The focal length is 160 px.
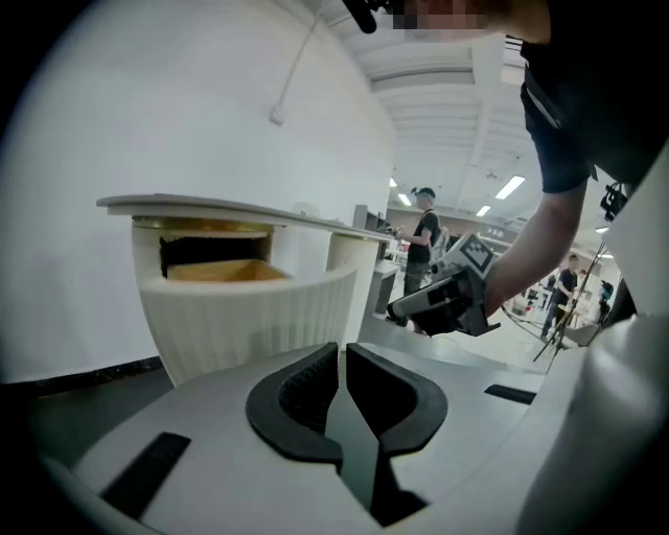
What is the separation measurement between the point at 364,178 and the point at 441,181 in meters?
3.353

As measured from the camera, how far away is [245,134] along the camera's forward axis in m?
0.579

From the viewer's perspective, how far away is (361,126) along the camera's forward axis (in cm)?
129.3

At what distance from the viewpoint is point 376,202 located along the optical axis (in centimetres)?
201.3

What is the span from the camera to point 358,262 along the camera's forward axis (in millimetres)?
867

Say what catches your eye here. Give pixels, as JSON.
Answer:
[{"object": "person", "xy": [427, 234]}]

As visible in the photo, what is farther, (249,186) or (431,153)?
(431,153)

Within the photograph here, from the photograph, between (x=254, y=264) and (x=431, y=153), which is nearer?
(x=254, y=264)

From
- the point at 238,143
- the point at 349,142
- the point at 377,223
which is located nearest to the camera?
the point at 238,143

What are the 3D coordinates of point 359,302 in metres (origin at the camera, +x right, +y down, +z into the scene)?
(0.135, 0.218, 0.947)

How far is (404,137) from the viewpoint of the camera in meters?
2.206

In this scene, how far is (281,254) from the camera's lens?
1058mm

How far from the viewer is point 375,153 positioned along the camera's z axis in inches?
65.75

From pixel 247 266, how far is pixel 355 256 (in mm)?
585

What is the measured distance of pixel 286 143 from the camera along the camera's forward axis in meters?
0.782

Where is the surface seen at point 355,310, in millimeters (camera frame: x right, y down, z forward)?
(118, 273, 955)

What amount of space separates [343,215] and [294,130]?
837 mm

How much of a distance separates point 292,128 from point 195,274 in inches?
39.34
